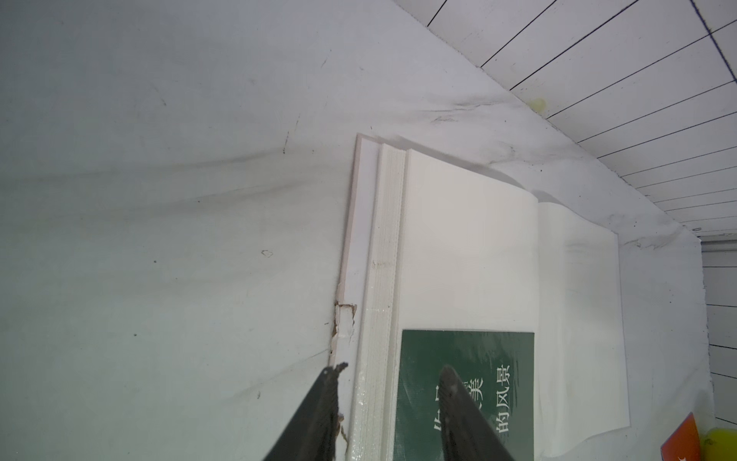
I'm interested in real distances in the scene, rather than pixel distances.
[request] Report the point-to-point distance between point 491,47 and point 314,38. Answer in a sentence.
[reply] The actual distance between point 491,47 and point 314,38 is close to 19.4 centimeters.
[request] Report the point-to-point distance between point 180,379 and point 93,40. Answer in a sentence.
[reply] The actual distance between point 180,379 and point 93,40 is close to 17.2 centimeters.
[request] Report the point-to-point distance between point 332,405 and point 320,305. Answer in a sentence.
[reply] The actual distance between point 332,405 and point 320,305 is close to 9.1 centimeters.
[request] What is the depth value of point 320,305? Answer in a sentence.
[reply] Point 320,305 lies at roughly 17.4 centimeters from the camera.
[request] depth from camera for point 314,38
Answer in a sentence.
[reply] The distance between the lens and point 314,38 is 19.4 centimeters.
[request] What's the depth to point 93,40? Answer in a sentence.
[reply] Seen from the camera, point 93,40 lies at a depth of 13.5 centimeters.
